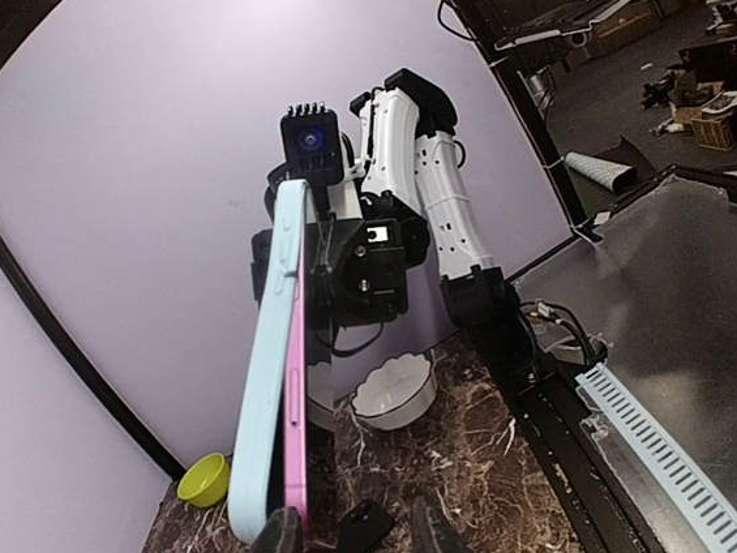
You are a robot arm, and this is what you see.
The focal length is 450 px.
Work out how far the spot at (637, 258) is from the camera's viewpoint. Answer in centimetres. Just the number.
61.9
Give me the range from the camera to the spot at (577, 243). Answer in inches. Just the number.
30.4
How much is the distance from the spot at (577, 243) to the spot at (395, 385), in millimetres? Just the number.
431
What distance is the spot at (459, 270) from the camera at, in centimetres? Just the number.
55.1
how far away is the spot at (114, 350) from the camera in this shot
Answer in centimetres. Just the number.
83.6
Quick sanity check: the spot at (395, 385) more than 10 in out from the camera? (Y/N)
Y
